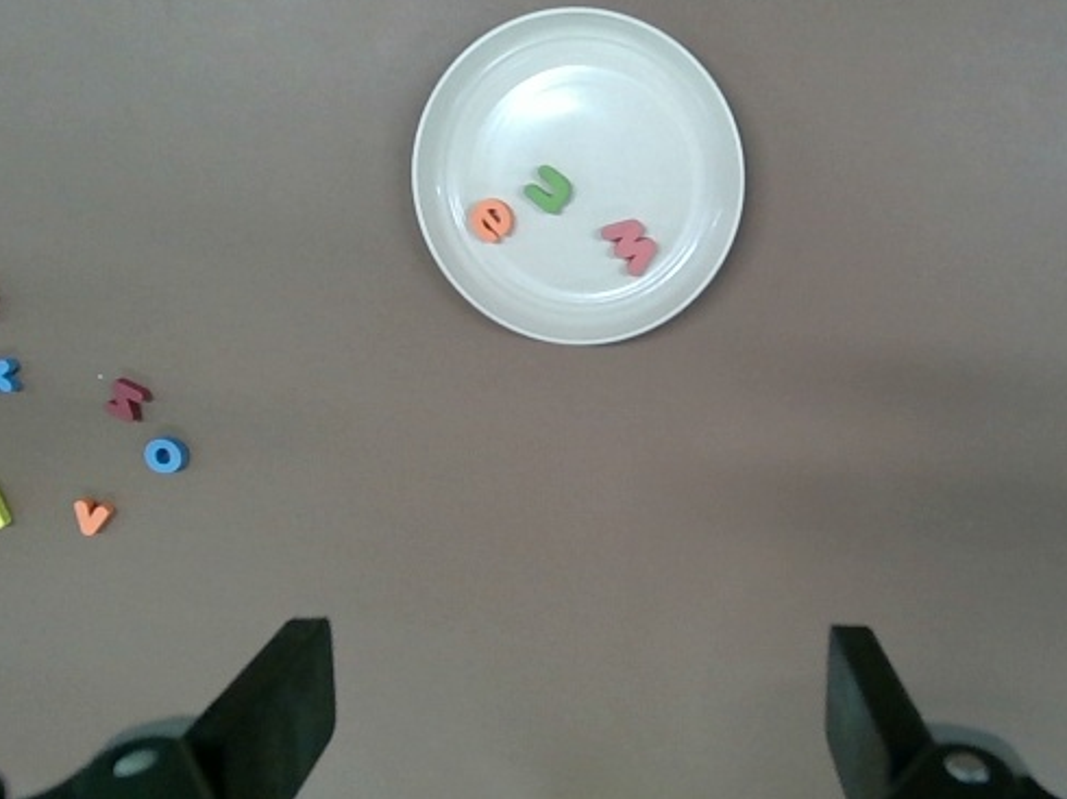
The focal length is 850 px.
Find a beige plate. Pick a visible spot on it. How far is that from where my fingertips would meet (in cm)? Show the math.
Where the fingertips would meet: pixel (588, 643), depth ≈ 16.4 cm
Beige plate: pixel (578, 94), depth ≈ 51.1 cm
Forward = object depth − fingertip depth = 51.1 − 16.4 = 34.7 cm
Right of the fingertips ≈ -2.9 cm
Down from the fingertips ≈ -20.6 cm
Total distance = √(forward² + right² + down²) = √(34.7² + (-2.9)² + (-20.6)²) = 40.5 cm
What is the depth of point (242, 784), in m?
0.116
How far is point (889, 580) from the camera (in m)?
0.581
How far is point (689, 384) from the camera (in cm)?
55.4
